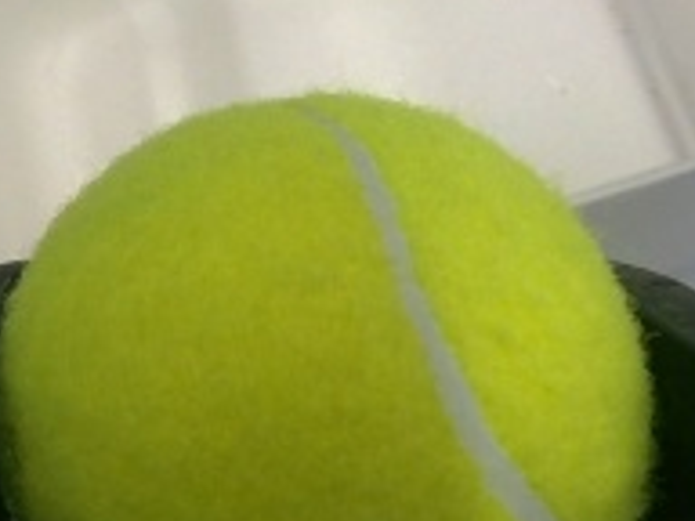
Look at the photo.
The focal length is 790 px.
the camera and point column 352, row 425 more than 4cm apart?
Yes.
Point column 334, row 1 and point column 291, row 367: which one is nearer to the camera?
Point column 291, row 367.
Along the viewing direction, how far away is point column 609, row 81? No need to be exact.
31cm.
Please tell me the depth of point column 114, row 240 as seen from the camera. No need to be exact.
7cm.
Calculate the distance from point column 334, row 1 to point column 609, row 81. No need to be exact.
11cm.
From the camera's point of view, is point column 88, row 258 or point column 468, row 66 farther away?
Point column 468, row 66.
